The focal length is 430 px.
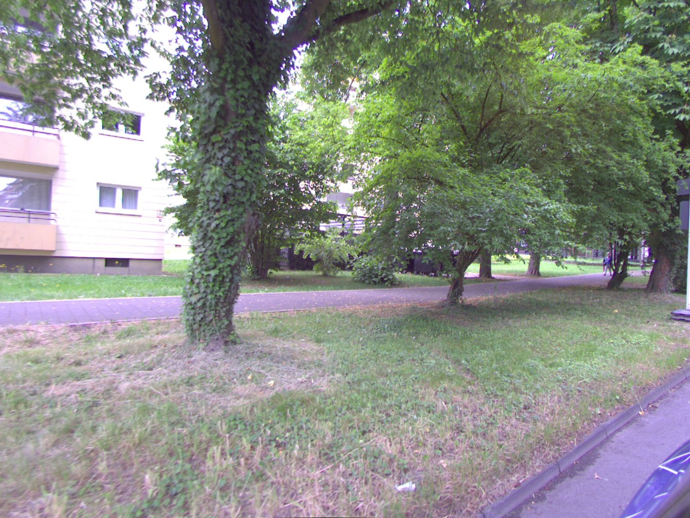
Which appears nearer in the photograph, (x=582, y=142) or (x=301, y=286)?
(x=582, y=142)

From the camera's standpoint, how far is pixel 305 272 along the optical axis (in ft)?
62.0

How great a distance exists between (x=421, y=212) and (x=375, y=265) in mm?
9425

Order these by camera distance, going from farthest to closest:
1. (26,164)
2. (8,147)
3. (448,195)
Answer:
1. (26,164)
2. (8,147)
3. (448,195)

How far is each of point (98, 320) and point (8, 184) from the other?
11.4 meters

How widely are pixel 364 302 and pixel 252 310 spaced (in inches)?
119

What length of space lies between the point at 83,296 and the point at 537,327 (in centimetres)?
890

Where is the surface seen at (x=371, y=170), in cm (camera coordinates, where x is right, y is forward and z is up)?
(45, 724, 144)

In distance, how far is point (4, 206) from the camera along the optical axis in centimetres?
1406

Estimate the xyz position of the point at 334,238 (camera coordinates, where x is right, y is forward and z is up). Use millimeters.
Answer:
(-438, 18538, 871)

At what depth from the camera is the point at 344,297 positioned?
10698mm

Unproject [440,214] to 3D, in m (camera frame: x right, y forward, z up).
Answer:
(1.38, 6.25, 0.63)

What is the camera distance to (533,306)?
10.7m

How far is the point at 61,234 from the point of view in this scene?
14.1 metres

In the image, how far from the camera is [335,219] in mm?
17692

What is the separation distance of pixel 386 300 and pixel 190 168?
704 cm

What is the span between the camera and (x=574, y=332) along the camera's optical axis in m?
7.50

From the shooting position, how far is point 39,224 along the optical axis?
13.2 m

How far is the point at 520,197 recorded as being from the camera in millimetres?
6008

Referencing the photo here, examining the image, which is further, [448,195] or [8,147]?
[8,147]

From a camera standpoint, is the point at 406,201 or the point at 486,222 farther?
the point at 406,201

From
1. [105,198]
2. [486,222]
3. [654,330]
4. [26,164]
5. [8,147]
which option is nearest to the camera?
[486,222]

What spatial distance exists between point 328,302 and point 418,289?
180 inches
